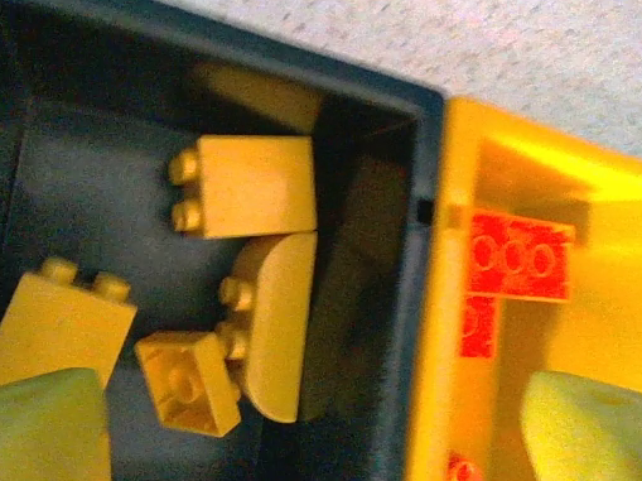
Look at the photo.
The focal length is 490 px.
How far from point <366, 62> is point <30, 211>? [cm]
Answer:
14.6 cm
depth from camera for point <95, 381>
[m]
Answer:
0.091 m
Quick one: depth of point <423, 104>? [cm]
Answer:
13.2 cm
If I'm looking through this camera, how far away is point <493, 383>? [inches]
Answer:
9.7 in
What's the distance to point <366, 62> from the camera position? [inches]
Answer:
8.4 in
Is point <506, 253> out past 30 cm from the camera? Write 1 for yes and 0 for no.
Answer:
0
